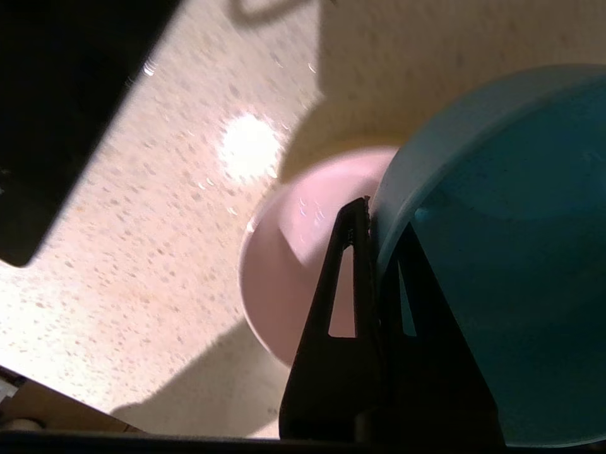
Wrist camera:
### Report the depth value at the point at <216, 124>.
20.0 cm

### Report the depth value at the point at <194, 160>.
21.0 cm

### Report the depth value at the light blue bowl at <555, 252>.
15.5 cm

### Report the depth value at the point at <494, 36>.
17.3 cm

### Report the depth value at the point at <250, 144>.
20.4 cm

